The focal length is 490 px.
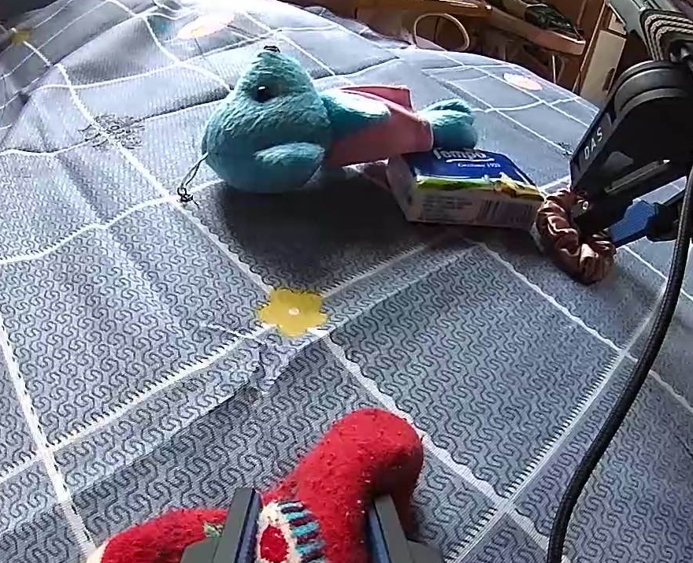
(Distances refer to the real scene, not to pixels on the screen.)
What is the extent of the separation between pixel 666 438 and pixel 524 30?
168.6cm

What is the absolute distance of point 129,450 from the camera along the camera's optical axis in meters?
0.132

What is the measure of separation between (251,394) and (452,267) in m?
0.116

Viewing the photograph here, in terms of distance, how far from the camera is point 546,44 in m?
1.472

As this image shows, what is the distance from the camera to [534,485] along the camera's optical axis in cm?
14.2

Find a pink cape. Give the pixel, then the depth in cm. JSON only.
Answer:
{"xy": [375, 133], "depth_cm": 24.1}

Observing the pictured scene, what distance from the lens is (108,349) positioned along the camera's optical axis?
161 millimetres

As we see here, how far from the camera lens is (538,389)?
17.5 centimetres

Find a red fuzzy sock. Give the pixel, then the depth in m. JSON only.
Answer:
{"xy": [320, 535], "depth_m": 0.094}

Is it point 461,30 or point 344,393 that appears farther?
point 461,30

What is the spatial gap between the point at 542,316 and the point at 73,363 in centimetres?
19.7

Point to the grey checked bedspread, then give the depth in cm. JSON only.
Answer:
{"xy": [131, 299], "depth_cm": 18.2}

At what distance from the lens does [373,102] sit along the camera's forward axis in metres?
0.235

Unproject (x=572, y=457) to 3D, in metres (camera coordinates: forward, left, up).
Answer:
(0.153, -0.083, -0.059)

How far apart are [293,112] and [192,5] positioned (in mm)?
405

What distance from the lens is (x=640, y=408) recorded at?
0.174 m

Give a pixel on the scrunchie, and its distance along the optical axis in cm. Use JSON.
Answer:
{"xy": [576, 236], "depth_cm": 23.7}

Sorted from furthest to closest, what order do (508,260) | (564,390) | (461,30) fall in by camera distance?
1. (461,30)
2. (508,260)
3. (564,390)

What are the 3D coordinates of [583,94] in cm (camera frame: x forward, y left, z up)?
(191.7, -107.3, 89.5)

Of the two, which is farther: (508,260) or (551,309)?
(508,260)

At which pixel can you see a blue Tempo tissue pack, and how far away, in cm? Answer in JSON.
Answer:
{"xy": [466, 185], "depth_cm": 23.9}

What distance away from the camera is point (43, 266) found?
0.190 m
